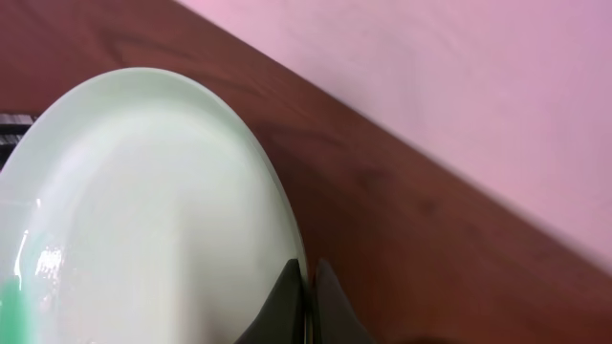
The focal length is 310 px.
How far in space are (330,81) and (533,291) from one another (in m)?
0.381

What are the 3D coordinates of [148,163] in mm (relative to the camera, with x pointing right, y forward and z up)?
(-73, 145, 3)

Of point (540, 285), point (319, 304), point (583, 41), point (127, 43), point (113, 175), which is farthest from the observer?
point (540, 285)

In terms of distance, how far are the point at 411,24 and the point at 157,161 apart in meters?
0.279

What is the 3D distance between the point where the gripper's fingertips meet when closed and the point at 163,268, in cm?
7.2

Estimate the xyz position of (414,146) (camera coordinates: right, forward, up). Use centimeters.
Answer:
(15.6, 43.5, 3.4)

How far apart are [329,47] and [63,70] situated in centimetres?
27.7

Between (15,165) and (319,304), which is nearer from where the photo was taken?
(319,304)

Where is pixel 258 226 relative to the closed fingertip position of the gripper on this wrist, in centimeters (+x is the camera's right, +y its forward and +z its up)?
(-1.8, 3.2, 1.2)

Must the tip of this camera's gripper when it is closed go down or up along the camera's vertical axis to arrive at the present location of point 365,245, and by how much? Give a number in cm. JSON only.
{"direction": "down", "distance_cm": 4.7}

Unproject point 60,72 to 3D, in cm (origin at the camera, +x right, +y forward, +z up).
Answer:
(-23.9, 30.3, 9.7)

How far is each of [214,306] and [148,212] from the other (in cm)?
5.2

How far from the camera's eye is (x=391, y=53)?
1.114 feet

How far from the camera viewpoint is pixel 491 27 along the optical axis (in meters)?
0.284

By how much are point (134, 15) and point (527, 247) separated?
23.47 inches

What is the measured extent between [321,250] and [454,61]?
0.240 m

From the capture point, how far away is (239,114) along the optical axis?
35.6 centimetres

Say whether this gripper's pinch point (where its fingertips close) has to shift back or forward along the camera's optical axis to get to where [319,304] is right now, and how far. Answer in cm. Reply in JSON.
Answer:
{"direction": "back", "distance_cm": 2.9}

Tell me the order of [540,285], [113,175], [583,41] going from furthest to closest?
[540,285], [583,41], [113,175]

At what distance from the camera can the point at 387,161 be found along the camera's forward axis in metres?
0.407

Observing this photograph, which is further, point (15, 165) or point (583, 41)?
point (583, 41)

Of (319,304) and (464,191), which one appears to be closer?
(319,304)

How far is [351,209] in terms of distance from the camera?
0.355 m

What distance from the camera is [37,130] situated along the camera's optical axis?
6.13 inches

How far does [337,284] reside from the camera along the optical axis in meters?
0.077

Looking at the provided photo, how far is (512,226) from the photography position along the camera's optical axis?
0.440m

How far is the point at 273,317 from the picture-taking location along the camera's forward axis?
6.0 cm
